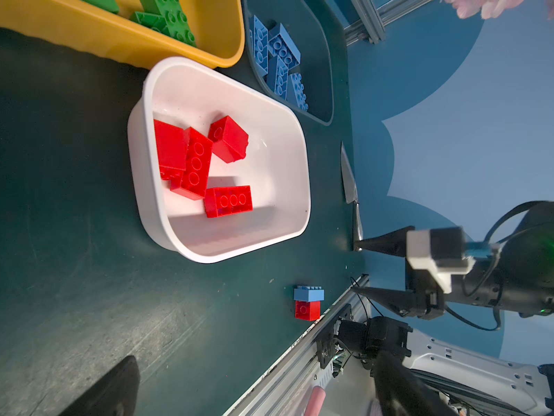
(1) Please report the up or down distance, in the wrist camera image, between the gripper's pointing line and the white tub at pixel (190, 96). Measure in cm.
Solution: 9.3 cm up
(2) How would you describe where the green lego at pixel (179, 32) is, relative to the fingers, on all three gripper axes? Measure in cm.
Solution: 7.3 cm left; 14.6 cm up; 22.7 cm forward
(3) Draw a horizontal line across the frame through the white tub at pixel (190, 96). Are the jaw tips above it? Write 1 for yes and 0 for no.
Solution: 0
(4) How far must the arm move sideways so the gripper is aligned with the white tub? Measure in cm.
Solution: 6.3 cm left
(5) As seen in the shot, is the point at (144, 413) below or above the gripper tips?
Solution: below
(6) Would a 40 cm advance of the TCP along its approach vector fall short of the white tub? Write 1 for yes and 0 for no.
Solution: 0
